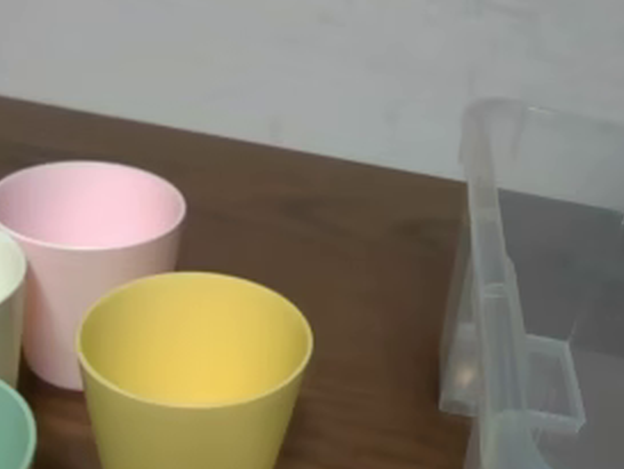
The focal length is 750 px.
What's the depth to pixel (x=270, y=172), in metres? Somewhere near 0.580 m.
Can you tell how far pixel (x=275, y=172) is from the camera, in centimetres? Pixel (x=275, y=172) sits about 58.1 cm away.
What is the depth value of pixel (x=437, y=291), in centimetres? Around 46.3 cm.
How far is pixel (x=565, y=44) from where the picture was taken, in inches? I'd say 21.8 in.
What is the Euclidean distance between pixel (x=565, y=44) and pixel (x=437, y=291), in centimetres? I get 23.1 cm.
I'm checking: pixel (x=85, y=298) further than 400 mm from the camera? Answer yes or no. No.
